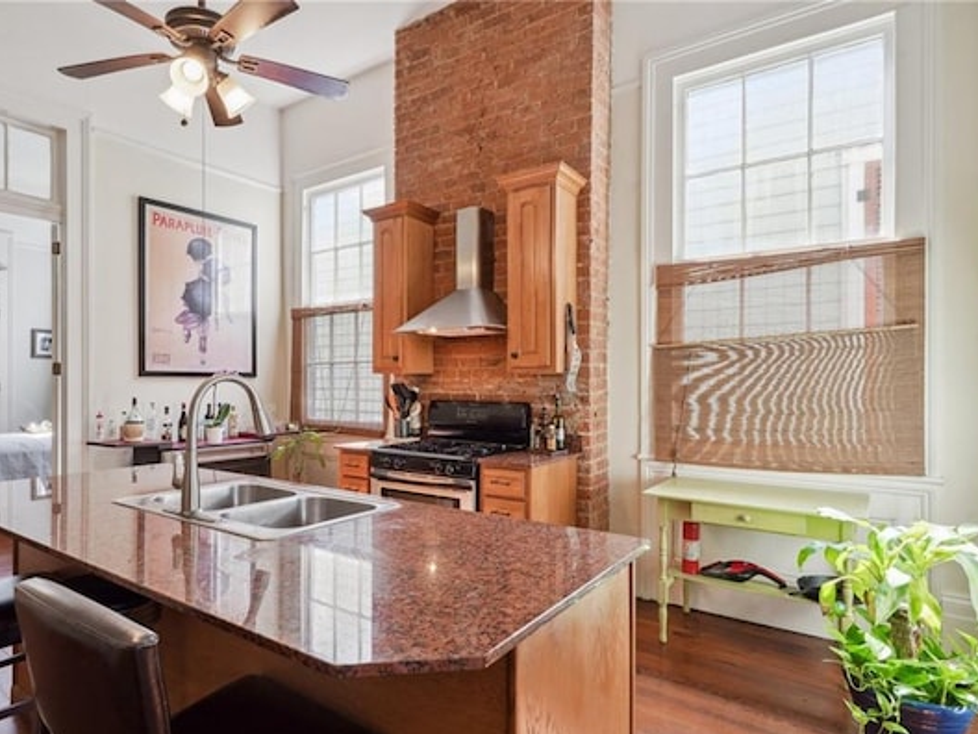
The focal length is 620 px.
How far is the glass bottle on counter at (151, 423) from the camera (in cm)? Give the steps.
Edges: (151, 401), (151, 440)
Actual size ~ 30.3 cm
Size in the image = 440 - 401 = 39 px
Depth = focal length * actual size / size in the image = 620 * 30.3 / 39 = 481.7 cm
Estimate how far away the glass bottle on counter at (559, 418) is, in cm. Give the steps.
Edges: (554, 393), (562, 450)
Actual size ~ 34.0 cm
Size in the image = sqrt((562 - 554)**2 + (450 - 393)**2) = 58 px
Depth = focal length * actual size / size in the image = 620 * 34.0 / 58 = 363.4 cm
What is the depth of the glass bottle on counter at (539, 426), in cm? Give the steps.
Edges: (542, 406), (540, 452)
Actual size ~ 28.2 cm
Size in the image = sqrt((542 - 540)**2 + (452 - 406)**2) = 46 px
Depth = focal length * actual size / size in the image = 620 * 28.2 / 46 = 380.1 cm
